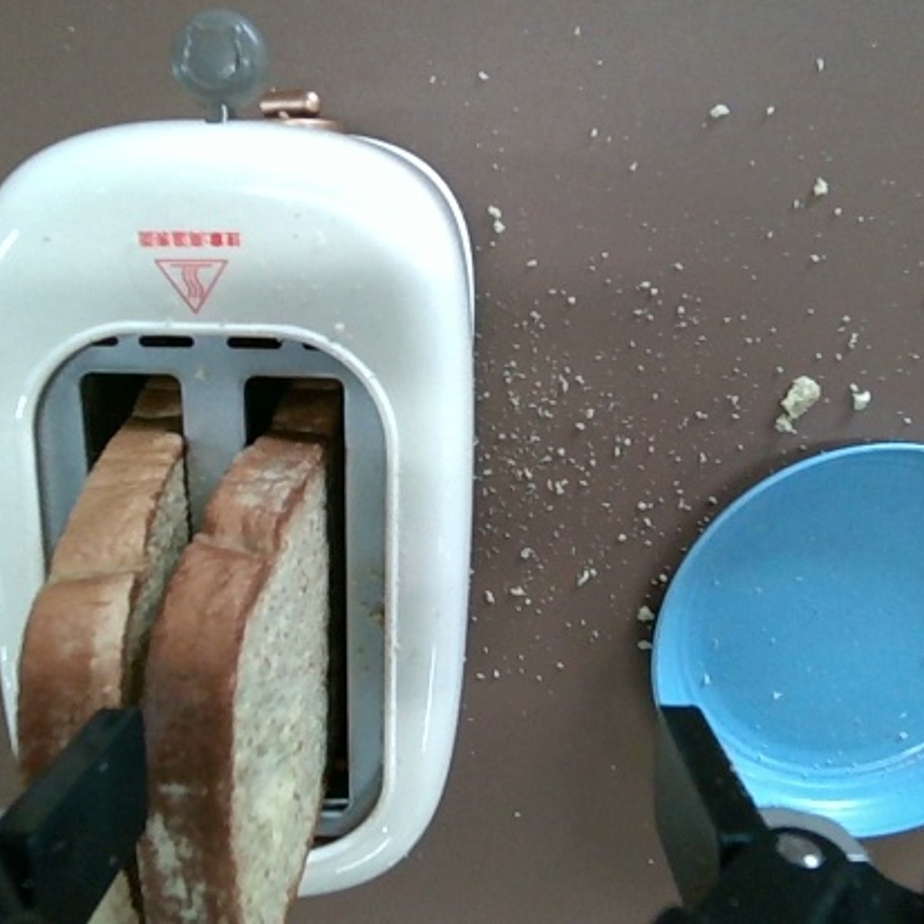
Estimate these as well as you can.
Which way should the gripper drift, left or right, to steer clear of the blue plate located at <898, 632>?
left

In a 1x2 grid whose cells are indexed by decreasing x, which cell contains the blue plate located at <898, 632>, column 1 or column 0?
column 0

